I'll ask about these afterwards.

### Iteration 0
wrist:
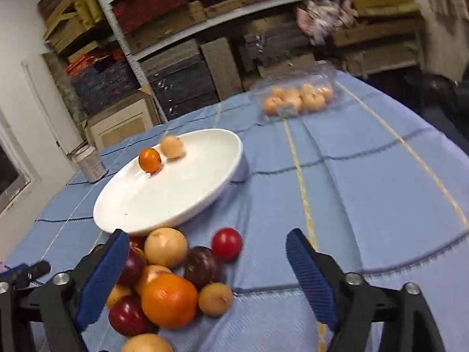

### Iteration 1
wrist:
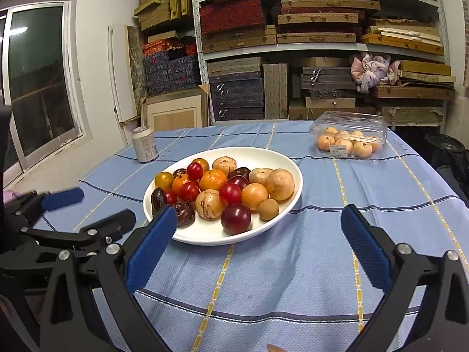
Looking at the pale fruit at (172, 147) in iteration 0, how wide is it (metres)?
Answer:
Roughly 0.044 m
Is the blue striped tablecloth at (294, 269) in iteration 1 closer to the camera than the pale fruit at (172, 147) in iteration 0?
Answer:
Yes
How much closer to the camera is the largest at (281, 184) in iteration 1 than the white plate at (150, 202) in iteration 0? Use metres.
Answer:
0.075 m
